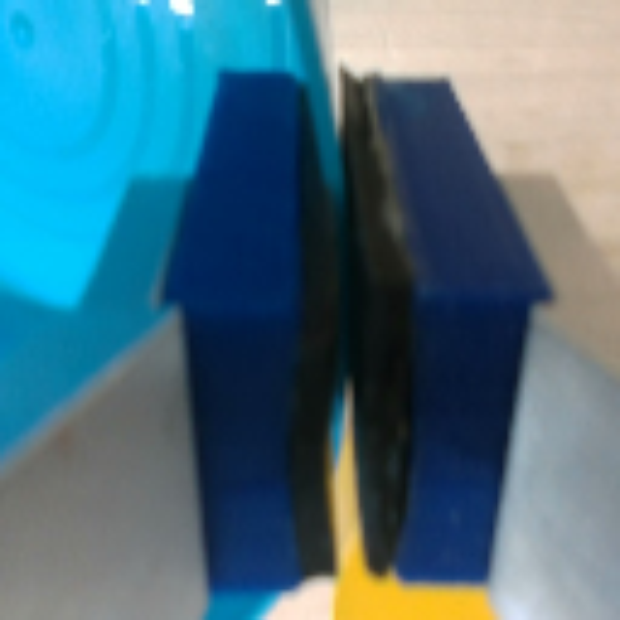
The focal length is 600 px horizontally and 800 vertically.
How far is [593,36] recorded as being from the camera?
0.594 ft

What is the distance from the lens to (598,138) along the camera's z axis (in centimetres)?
19.6

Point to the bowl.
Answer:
(108, 171)

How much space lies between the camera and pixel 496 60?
18.1cm

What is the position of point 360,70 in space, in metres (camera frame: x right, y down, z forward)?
(0.015, -0.052, 0.176)

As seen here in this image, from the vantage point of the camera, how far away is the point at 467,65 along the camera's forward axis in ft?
0.592

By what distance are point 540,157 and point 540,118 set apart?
10 millimetres

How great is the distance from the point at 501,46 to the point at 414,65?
0.026 meters

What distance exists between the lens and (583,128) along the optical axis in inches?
7.65

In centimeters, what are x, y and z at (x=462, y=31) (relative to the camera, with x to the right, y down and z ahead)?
(4.4, -6.0, 17.6)

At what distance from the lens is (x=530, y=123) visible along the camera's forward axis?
0.628ft

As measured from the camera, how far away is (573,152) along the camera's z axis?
0.649 ft

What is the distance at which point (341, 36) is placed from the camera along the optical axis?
0.558 ft

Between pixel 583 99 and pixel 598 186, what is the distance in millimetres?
26
